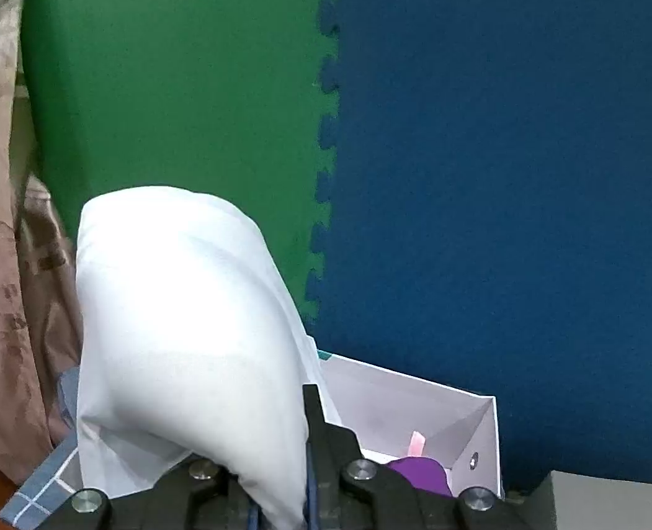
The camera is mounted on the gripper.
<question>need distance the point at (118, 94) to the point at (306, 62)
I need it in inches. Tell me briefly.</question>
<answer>Best guess: 13.2 in.</answer>
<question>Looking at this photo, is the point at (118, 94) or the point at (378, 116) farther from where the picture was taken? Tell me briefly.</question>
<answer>The point at (118, 94).</answer>
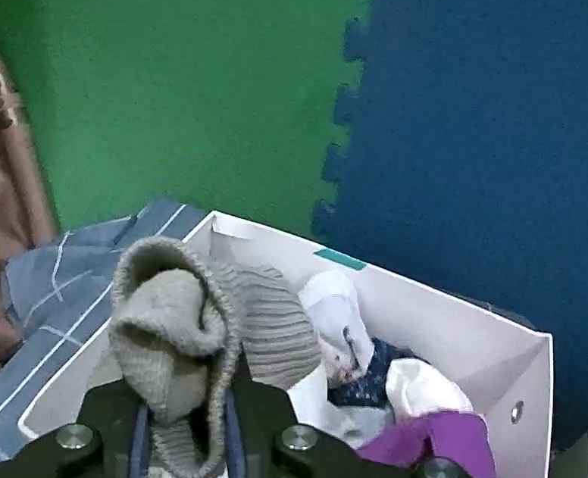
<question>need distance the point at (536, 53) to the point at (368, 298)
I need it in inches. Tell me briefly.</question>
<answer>Best guess: 11.3 in.</answer>
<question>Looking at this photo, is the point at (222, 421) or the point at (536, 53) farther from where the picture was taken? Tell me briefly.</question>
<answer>The point at (536, 53).</answer>
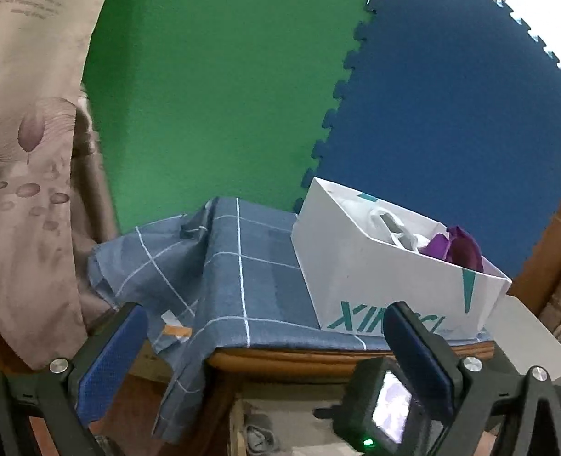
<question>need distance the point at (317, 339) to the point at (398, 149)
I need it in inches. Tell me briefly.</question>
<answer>Best guess: 18.7 in.</answer>
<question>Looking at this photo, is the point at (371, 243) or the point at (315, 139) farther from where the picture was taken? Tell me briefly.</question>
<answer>The point at (315, 139).</answer>
